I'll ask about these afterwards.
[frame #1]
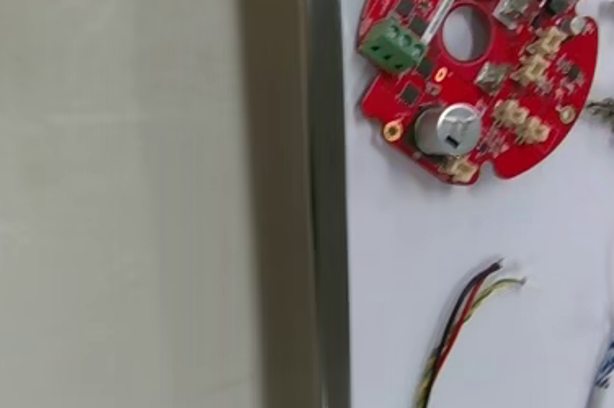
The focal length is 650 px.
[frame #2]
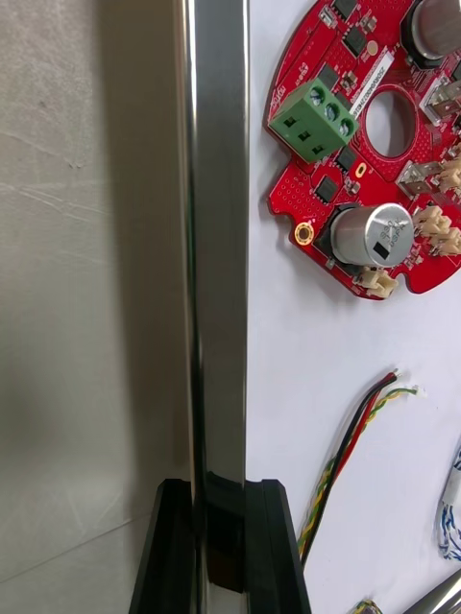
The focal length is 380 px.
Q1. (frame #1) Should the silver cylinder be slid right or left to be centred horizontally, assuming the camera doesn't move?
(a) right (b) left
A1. b

